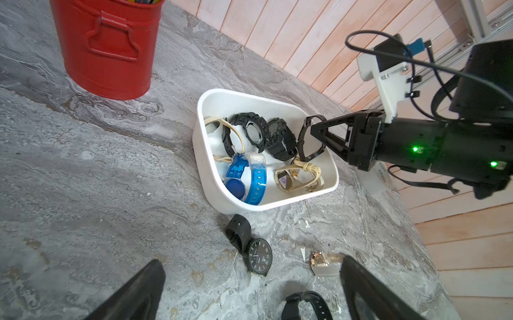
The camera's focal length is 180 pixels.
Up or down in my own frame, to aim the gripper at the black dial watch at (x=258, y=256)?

To aim directly at the black dial watch at (x=258, y=256), the end effector must shift, in its own frame, down.

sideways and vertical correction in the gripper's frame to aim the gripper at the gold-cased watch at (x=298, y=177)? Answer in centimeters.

It's 8.1 cm to the right and 7.5 cm down.

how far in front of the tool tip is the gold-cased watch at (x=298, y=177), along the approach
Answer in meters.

Approx. 0.209 m.

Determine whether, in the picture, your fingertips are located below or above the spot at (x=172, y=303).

In the picture, the fingertips are above the spot at (x=172, y=303).

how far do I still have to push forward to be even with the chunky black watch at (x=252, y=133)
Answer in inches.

Around 9.2 in to go.

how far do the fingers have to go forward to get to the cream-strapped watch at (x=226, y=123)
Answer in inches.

That'd be 7.7 in.

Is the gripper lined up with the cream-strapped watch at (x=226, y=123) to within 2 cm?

No.

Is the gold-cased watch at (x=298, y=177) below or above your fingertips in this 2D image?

In the 2D image, the gold-cased watch at (x=298, y=177) is above the fingertips.

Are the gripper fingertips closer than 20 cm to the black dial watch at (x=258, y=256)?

Yes.

